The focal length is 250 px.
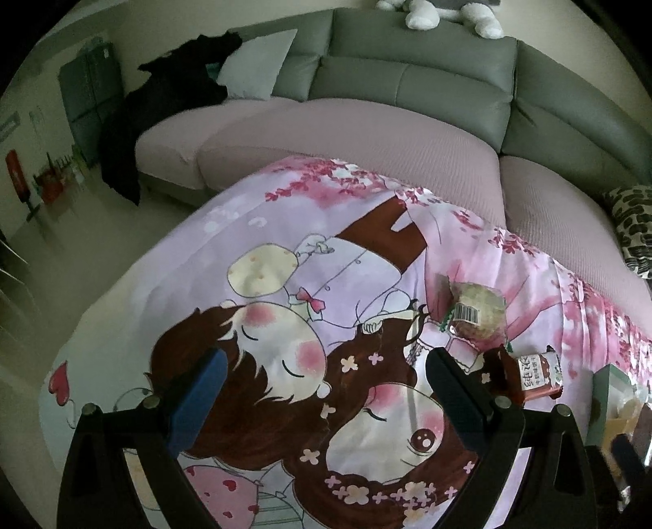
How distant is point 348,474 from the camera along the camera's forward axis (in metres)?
0.132

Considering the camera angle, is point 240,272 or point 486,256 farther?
point 486,256

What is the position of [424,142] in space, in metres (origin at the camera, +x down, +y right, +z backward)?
(-0.320, 0.230, -0.486)

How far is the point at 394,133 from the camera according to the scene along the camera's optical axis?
0.504 meters

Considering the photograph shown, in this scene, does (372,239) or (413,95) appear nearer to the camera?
(372,239)

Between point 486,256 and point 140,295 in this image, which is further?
point 486,256

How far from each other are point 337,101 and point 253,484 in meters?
0.945

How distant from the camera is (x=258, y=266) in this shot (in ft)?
0.750

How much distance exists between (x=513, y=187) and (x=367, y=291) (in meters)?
0.527

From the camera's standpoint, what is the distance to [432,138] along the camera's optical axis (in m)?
0.512

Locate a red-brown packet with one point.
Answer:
(535, 376)

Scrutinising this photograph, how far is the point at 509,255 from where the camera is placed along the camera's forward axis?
0.824ft

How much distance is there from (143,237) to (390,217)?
1.106 m

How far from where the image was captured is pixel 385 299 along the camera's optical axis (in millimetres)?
211

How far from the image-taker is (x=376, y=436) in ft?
0.489

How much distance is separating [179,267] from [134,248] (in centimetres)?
97.4

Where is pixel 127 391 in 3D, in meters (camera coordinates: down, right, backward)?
(0.094, -0.166, -0.146)

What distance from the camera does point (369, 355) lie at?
18.6cm

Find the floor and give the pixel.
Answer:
(82, 260)
